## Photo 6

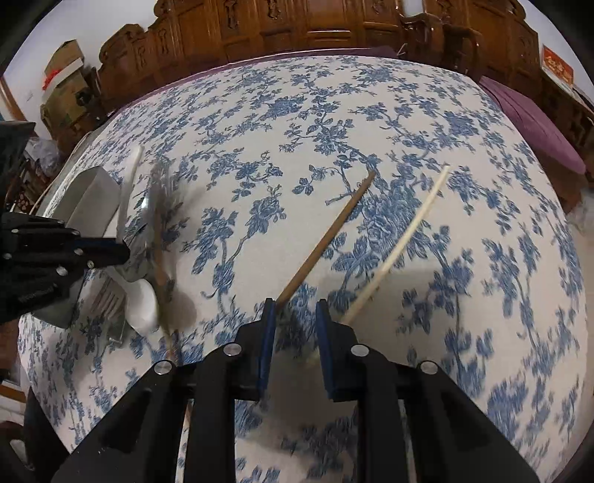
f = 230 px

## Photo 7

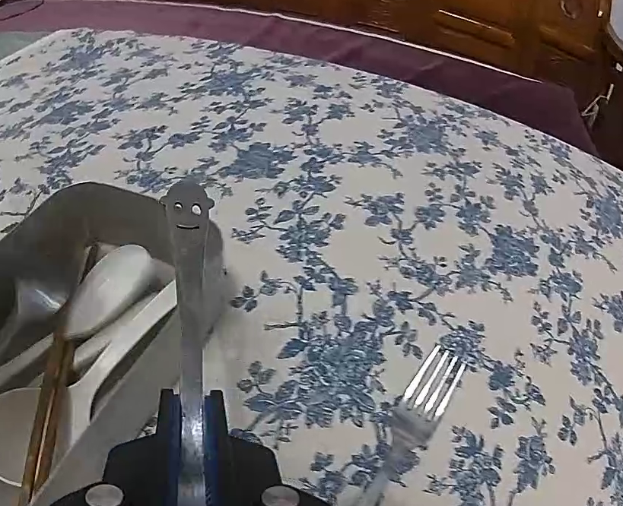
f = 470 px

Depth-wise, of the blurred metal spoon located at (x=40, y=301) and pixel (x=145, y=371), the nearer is pixel (x=145, y=371).
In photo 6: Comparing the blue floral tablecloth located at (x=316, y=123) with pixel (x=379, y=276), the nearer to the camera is pixel (x=379, y=276).
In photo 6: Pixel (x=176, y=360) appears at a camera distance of 13.0 centimeters.
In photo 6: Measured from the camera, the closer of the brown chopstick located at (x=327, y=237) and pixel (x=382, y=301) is pixel (x=382, y=301).
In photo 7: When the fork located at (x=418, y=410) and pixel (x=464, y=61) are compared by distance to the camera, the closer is the fork located at (x=418, y=410).
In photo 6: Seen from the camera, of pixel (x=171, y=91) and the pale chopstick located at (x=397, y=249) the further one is pixel (x=171, y=91).
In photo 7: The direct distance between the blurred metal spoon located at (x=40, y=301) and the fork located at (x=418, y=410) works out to 24.3 centimeters.
